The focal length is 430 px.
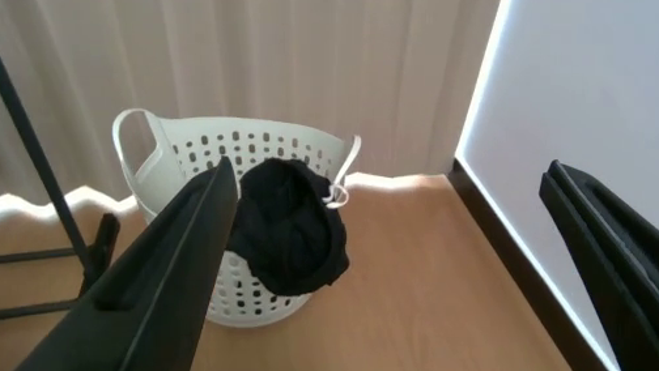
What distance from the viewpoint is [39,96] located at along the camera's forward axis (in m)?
1.03

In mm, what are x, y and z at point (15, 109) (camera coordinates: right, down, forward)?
(-510, -124, 730)

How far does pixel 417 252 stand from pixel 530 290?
300 mm

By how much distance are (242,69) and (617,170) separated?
839 millimetres

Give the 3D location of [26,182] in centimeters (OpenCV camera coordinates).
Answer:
(-75.2, -0.8, 111.3)

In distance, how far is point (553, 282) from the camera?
37.52 inches

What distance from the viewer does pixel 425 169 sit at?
4.513ft

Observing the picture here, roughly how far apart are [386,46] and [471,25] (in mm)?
230

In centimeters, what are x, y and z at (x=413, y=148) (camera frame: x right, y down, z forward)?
(26.5, -11.5, 130.9)

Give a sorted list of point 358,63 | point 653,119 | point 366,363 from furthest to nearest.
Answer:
point 358,63
point 366,363
point 653,119

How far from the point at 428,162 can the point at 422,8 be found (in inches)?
19.37

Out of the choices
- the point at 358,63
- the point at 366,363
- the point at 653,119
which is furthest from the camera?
the point at 358,63

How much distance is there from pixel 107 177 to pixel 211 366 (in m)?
0.58

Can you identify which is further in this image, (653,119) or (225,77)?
(225,77)

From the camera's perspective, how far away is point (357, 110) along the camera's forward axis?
3.876 ft

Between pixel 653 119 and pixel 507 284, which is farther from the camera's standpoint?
pixel 507 284

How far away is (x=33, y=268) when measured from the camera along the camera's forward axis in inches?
41.05

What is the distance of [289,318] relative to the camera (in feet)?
3.16

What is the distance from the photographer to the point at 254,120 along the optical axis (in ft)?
3.28

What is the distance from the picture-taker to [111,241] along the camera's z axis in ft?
3.63

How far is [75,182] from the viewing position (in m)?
1.20

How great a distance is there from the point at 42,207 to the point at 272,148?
654 mm

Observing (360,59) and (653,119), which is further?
(360,59)
